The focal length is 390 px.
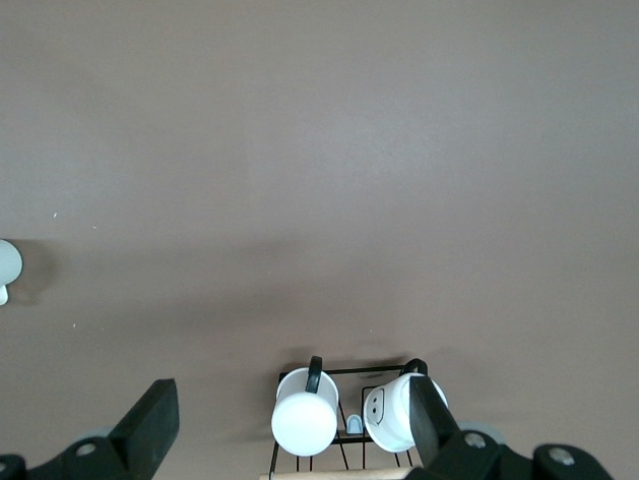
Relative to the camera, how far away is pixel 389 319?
639 mm

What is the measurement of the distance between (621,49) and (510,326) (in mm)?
449

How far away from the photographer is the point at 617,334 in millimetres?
637

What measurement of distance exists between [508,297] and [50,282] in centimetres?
74.5

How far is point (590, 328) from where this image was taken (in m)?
0.637

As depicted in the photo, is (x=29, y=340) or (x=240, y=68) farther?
(x=29, y=340)

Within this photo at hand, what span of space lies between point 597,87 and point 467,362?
469mm

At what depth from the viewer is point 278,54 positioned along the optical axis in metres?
0.585

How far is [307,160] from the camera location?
1.987ft

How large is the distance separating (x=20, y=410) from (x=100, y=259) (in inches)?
11.93

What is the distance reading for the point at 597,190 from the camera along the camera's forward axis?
60.6 centimetres

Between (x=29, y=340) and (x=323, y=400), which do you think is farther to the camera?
(x=29, y=340)

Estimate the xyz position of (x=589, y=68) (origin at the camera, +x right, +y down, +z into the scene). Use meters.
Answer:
(0.404, -0.256, 0.582)

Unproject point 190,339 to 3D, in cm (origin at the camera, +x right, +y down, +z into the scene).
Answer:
(-21.3, 16.3, 64.7)

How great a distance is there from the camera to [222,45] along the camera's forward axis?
584 millimetres

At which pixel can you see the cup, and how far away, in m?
(3, 267), 0.589 m

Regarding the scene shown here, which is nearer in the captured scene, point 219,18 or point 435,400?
point 435,400

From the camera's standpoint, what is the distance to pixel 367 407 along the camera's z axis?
0.593 m
